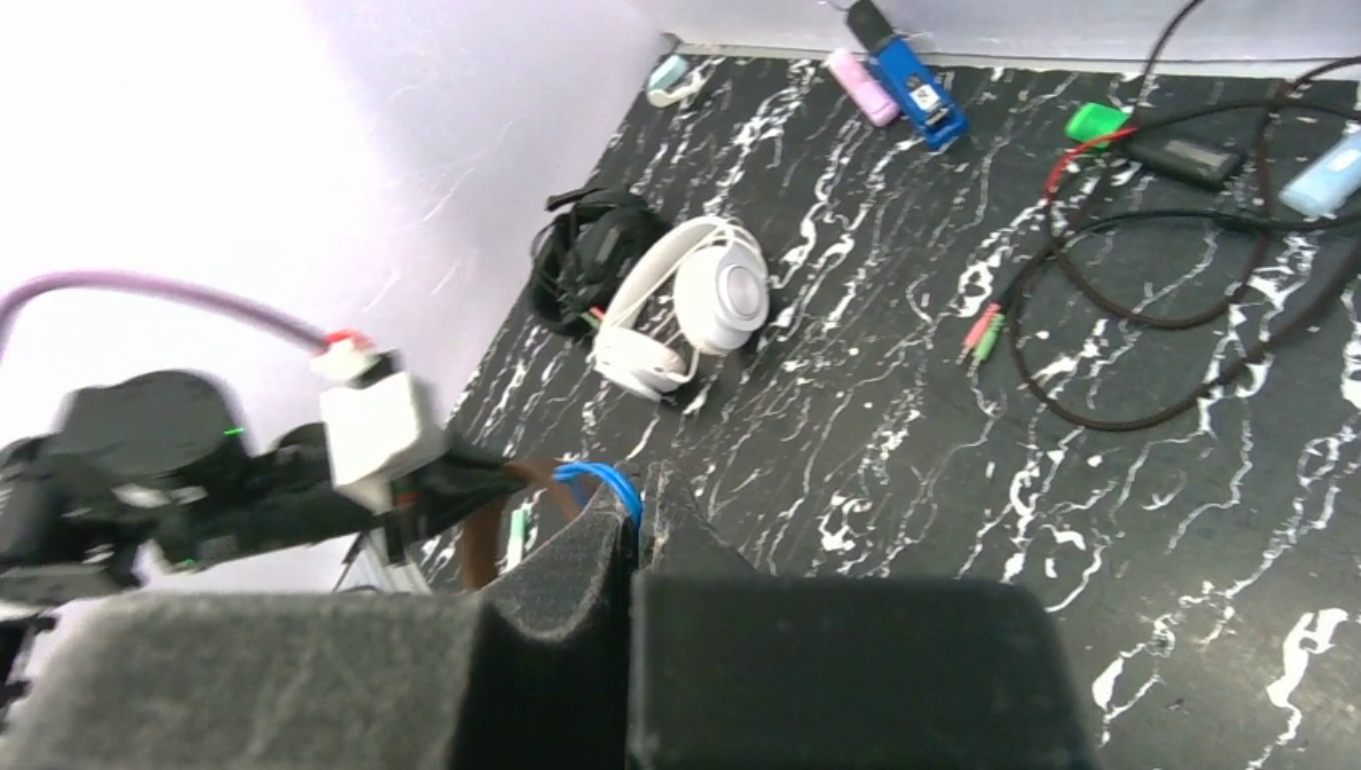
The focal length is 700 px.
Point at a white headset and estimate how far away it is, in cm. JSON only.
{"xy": [706, 252], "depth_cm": 58.6}
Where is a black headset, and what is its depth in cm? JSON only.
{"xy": [602, 233], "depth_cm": 70.2}
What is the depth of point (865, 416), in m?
0.515
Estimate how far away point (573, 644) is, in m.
0.045
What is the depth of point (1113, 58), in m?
0.487
